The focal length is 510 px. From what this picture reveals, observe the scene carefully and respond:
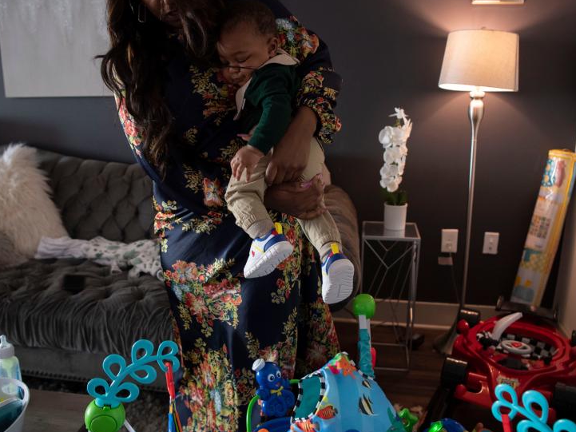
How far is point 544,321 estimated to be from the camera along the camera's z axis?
6.79 feet

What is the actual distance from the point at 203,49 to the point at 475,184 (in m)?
1.84

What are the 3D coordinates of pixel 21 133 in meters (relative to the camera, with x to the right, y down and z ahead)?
(-1.58, -0.49, 3.01)

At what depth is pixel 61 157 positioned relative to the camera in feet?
9.24

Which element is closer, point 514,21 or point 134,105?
point 134,105

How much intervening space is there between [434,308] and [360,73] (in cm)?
128

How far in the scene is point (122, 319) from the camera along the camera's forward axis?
1915 mm

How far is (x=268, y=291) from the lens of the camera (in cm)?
122

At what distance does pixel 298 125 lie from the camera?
3.65ft

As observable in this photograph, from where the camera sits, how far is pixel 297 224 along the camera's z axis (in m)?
1.27

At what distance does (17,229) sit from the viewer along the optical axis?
2464 mm

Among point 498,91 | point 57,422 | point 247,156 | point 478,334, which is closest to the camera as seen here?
point 247,156

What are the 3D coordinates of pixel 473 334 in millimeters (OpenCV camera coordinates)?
(717, 457, 1982)

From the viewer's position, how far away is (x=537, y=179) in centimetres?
248

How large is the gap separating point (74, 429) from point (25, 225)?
1549mm

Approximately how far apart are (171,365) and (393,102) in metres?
1.83

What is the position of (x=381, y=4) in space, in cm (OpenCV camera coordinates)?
(45, -101, 243)

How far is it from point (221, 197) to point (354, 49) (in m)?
1.59

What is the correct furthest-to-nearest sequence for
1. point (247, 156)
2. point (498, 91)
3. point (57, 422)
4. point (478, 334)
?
point (498, 91) > point (478, 334) > point (57, 422) > point (247, 156)

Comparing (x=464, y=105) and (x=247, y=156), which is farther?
(x=464, y=105)

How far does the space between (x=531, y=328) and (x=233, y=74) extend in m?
1.60

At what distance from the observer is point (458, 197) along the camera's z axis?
2.57 metres

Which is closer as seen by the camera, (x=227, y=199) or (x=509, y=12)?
(x=227, y=199)
